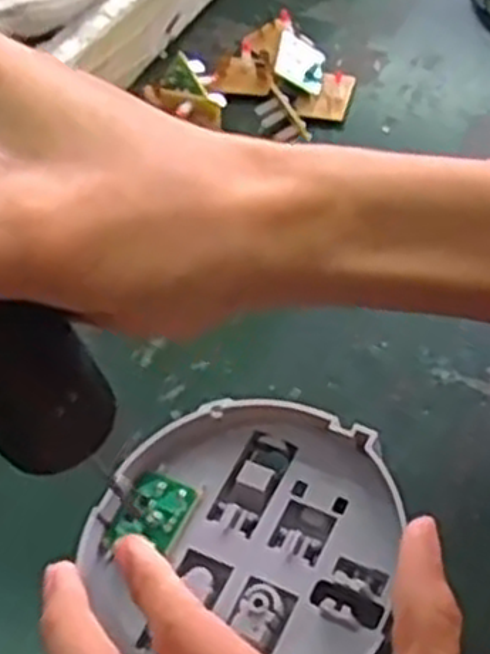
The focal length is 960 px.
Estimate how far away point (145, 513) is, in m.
0.324
